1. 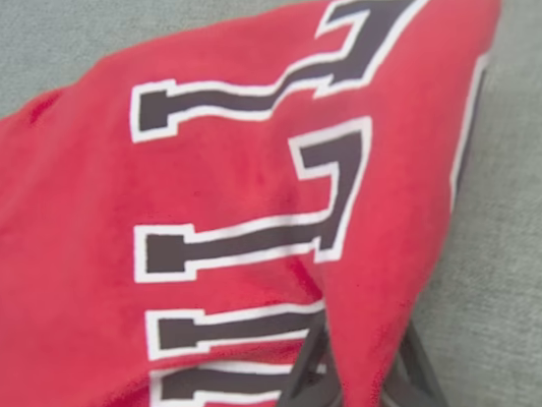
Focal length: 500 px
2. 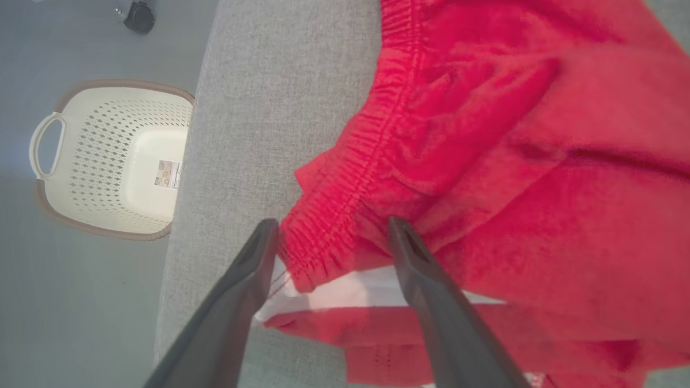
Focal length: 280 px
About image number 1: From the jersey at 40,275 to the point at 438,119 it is 9.1 cm.
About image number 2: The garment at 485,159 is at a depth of 10.6 cm.
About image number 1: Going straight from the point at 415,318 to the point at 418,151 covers 3.9 cm.
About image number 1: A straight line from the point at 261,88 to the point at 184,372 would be 5.8 cm long.
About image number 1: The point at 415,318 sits 10.0 cm from the camera.
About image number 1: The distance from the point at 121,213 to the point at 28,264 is 2.7 cm.
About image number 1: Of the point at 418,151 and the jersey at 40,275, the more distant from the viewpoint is the jersey at 40,275.
